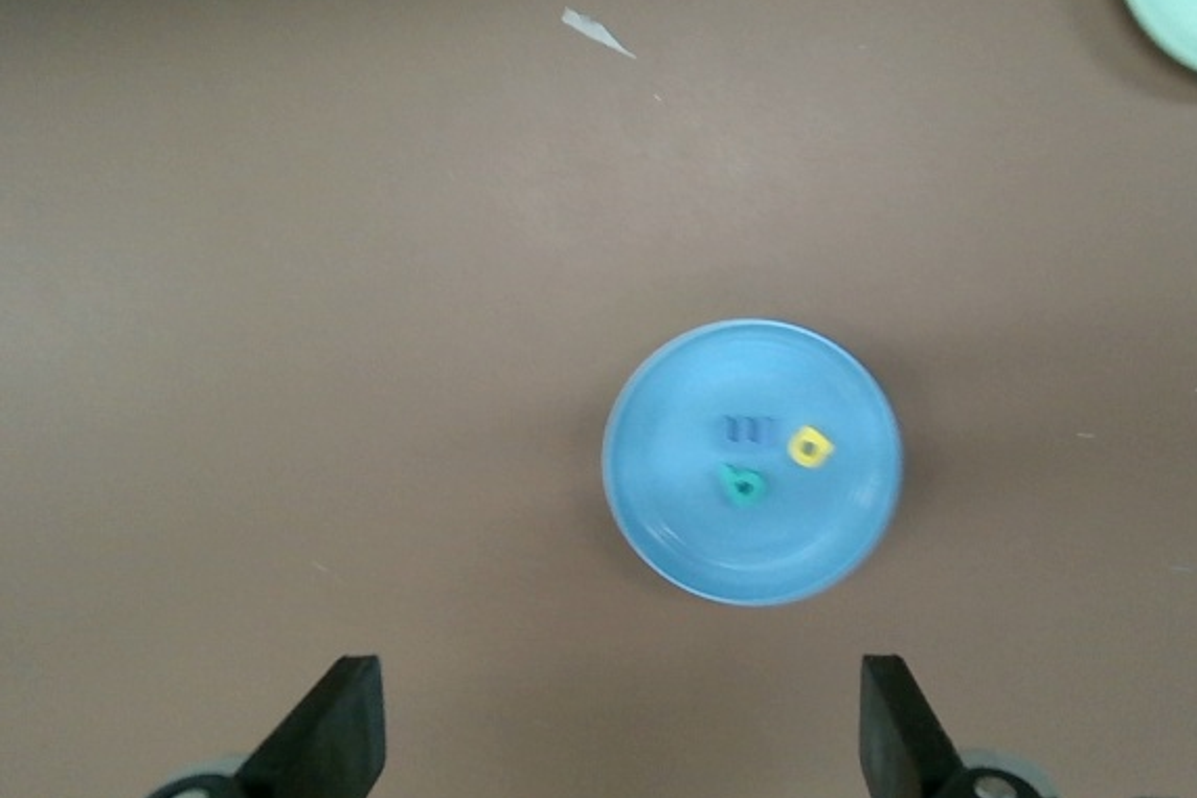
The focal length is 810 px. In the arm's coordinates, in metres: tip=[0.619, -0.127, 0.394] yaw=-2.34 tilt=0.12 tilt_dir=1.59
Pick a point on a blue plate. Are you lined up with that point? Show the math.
Blue plate: pixel (750, 436)
Where the gripper would land: (709, 359)
Error right in the picture ≈ 0.028 m
Error up in the picture ≈ -0.055 m
Picture right, in the arm's axes = (cos(yaw), sin(yaw)) = (cos(-2.34), sin(-2.34)) = (-0.696, -0.718)
Picture up, in the arm's axes = (-sin(yaw), cos(yaw)) = (0.718, -0.696)
Move = error right × picture right + error up × picture up = 0.028 × (-0.696, -0.718) + (-0.055) × (0.718, -0.696) = (-0.059, 0.018) m
New position = tip + move = (0.619, -0.127) + (-0.059, 0.018) = (0.560, -0.109) m
Length of the move = √((-0.059)² + 0.018²) = 0.062 m
Lined up (within 0.02 m)? 0.062 ≥ 0.02, so no
